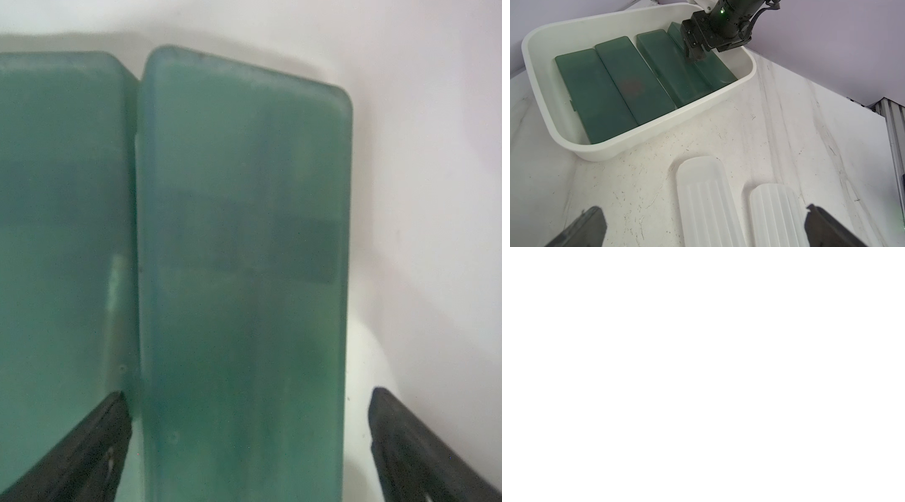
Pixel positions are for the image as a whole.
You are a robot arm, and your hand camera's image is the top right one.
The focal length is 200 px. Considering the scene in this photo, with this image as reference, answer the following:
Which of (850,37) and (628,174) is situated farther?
(850,37)

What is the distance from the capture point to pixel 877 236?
344mm

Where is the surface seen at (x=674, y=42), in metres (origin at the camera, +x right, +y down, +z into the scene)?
(-0.074, -0.171, 0.443)

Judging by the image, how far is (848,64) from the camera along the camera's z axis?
524 mm

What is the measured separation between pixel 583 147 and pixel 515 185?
0.381 ft

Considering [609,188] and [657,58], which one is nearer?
[609,188]

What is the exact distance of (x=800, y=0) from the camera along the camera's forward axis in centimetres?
46.8

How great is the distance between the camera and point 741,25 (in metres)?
0.310

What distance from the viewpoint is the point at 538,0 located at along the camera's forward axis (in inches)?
13.88

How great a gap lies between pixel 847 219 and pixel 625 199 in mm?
351

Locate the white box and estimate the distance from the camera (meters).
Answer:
(643,131), 0.277 meters

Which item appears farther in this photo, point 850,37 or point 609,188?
point 850,37

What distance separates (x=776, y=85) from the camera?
19.06 inches

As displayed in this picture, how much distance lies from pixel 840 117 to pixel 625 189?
47.3 centimetres

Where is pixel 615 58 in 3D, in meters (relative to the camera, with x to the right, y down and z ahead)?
(-0.173, -0.115, 0.377)

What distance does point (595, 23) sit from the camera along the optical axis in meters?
0.367

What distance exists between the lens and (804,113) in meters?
0.455

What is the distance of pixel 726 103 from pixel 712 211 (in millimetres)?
203
